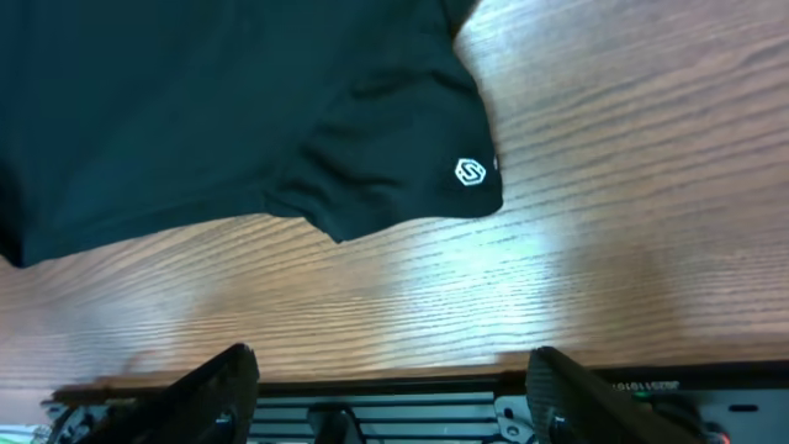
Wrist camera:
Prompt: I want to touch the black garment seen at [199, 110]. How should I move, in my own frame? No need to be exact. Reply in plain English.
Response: The arm brings its fingertips to the black garment by translating the gripper 6 in to the left, 1 in up and 9 in forward.

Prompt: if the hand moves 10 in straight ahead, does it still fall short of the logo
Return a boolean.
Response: false

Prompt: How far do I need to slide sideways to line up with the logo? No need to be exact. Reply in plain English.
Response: I need to move sideways to line up with the logo, and the move is 2 in to the right.

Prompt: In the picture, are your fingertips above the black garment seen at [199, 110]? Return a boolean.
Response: False.

